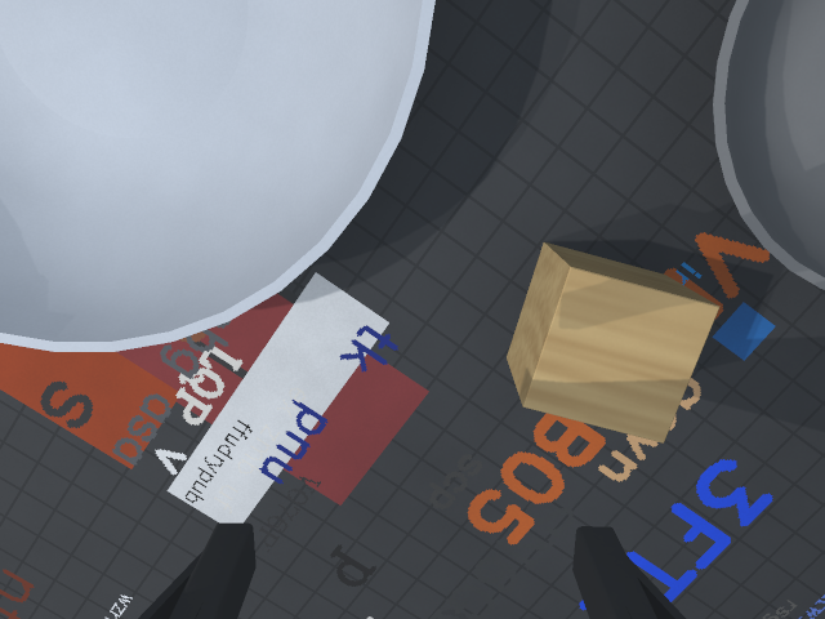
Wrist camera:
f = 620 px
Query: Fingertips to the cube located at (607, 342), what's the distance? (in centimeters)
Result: 9.1 centimeters.
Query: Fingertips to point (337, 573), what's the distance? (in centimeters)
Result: 15.6 centimeters.
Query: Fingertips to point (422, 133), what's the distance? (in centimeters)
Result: 13.6 centimeters.
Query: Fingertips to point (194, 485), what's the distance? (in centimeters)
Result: 15.7 centimeters.
